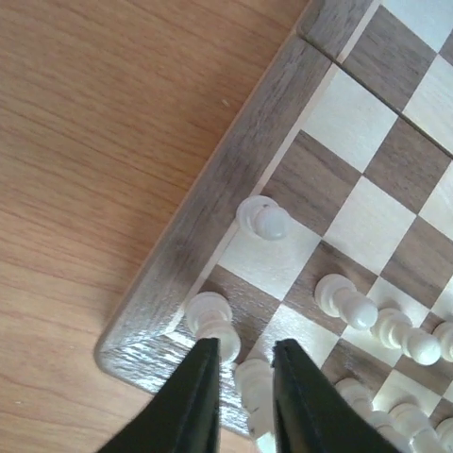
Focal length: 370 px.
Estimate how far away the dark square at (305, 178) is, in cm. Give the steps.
True size: about 3.0 cm
Endpoints: (280, 163), (343, 203)
Size in pixels = sqrt((343 - 280)^2 + (203 - 163)^2) = 75 px
Distance = focal length * true size / size in pixels = 370 * 3.0 / 75 = 14.8 cm
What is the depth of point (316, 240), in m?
0.145
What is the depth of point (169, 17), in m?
0.149
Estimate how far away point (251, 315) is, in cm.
14.4
